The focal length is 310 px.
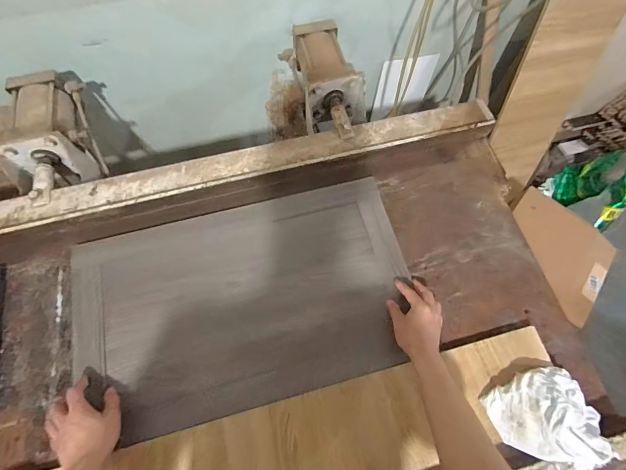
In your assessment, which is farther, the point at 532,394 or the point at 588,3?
the point at 588,3

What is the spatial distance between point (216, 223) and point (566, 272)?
108.8 centimetres

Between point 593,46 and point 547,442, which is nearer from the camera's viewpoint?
point 547,442

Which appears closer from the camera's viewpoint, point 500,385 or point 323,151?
point 500,385

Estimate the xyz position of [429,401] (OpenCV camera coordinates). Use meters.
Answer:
(0.168, 0.240, 0.455)

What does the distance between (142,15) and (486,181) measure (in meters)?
0.930

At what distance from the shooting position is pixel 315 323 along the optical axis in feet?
2.014

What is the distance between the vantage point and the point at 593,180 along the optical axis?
50.01 inches

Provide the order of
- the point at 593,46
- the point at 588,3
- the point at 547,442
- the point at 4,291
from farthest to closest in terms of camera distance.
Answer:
the point at 593,46 → the point at 588,3 → the point at 4,291 → the point at 547,442

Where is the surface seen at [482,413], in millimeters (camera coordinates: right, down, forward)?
(291, 308, 546)

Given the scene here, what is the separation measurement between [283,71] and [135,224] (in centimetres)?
63.1

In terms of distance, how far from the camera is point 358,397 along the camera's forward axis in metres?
0.565

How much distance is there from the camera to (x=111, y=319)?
1.979 feet

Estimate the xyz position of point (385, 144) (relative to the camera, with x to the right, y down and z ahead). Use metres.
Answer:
(0.162, -0.202, 0.703)

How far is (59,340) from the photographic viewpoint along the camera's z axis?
598mm

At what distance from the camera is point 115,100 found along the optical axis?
960 mm

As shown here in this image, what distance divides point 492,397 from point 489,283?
0.737 ft

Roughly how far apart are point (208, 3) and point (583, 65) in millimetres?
1091

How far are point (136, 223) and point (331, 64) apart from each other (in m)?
0.574

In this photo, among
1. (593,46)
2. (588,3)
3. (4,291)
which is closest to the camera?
(4,291)

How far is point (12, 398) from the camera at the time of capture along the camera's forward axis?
56.0 cm

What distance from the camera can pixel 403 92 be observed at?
114.5 centimetres

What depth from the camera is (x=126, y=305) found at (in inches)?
24.18
